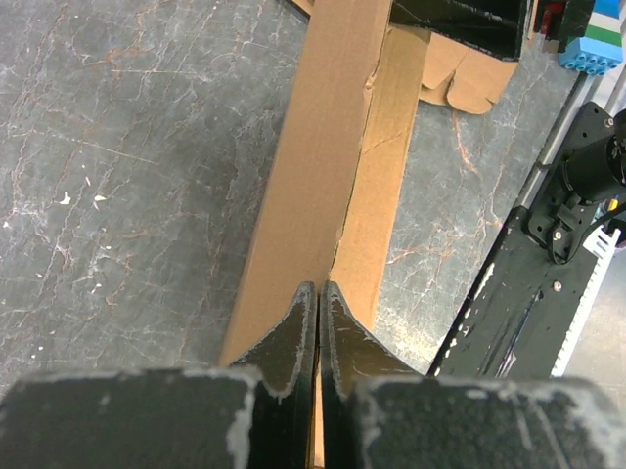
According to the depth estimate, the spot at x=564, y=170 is 45.9 cm from the camera.
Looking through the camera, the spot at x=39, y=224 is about 34.2 cm away.
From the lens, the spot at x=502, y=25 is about 19.7 cm away.
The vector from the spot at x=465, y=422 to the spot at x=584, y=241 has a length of 52.4 cm.
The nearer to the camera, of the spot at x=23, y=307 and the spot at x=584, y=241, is the spot at x=23, y=307.
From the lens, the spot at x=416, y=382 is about 3.3 cm away.
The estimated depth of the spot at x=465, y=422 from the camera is 3.0 cm.
